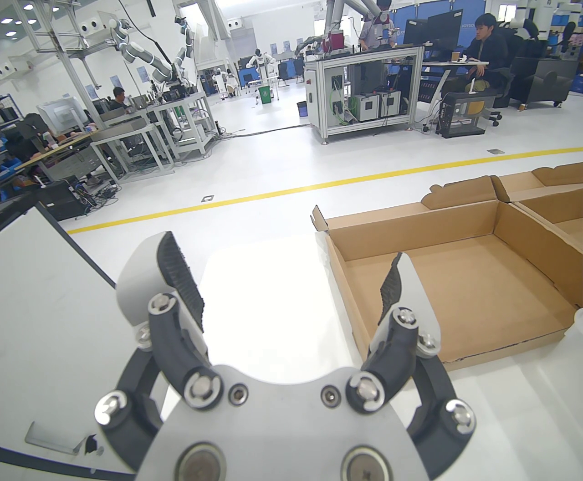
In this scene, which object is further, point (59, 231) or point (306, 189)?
point (306, 189)

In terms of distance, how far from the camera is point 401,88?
286.8cm

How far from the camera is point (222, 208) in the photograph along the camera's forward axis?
2085mm

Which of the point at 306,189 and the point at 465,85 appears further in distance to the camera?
the point at 465,85

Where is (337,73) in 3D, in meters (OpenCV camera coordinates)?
(0.640, -2.050, 2.541)

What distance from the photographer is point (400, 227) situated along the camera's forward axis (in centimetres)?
38.2

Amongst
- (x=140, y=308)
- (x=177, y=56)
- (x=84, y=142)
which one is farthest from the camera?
(x=177, y=56)

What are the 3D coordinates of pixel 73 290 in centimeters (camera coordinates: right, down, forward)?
(-45.4, 10.3, 44.4)

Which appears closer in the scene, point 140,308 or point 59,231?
point 140,308

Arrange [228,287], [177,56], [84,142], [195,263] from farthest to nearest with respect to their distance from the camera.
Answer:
[177,56], [84,142], [195,263], [228,287]

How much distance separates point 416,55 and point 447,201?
300.8cm

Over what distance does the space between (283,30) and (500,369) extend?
7.581 meters

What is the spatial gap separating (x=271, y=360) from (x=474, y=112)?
11.525ft

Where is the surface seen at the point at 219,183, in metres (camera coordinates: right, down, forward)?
(-0.762, -0.698, 2.549)

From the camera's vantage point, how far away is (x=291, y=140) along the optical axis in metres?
3.273

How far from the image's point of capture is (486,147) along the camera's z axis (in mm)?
2145

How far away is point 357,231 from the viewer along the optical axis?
1.266ft

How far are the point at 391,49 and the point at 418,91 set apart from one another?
60.1 centimetres

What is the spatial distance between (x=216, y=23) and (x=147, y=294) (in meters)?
8.162

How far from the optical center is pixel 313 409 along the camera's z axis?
5.6 cm

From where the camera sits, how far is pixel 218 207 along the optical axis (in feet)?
6.921

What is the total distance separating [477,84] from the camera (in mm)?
2323

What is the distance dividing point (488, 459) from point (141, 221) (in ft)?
8.628
